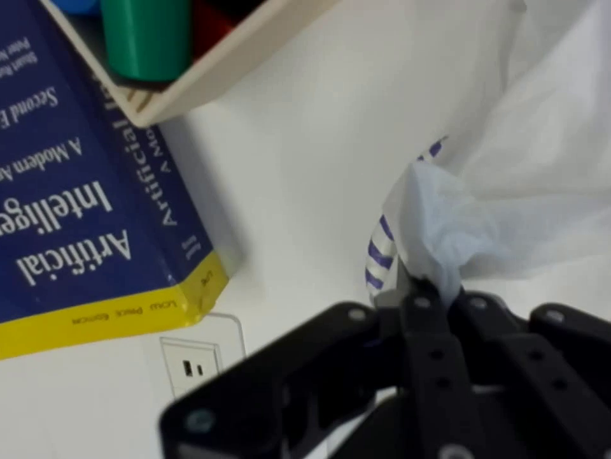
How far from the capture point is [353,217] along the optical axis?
0.784ft

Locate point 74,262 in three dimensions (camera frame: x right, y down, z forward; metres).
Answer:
(-0.118, 0.017, 0.249)

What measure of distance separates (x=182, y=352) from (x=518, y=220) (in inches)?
9.36

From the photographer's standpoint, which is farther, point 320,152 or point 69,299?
point 69,299

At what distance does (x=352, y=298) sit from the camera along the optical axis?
25.8 cm

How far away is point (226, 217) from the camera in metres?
0.263

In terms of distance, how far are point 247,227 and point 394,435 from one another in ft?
0.618

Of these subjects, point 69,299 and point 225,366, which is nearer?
point 69,299

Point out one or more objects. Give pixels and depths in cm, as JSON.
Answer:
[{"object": "blue book", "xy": [53, 179], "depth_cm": 23.2}, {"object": "napkin", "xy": [536, 236], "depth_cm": 14.7}]

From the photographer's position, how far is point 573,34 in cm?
14.2

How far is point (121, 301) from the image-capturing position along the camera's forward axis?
0.250 meters

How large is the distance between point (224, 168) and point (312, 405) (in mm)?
168

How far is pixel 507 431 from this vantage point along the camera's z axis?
8.3cm

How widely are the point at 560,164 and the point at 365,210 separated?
4.00 inches

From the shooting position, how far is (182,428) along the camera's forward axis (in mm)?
83

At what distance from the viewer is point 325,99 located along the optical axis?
0.717 feet

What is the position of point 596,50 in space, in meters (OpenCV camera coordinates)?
(0.093, -0.057, 0.144)

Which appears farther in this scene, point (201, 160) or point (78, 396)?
point (78, 396)
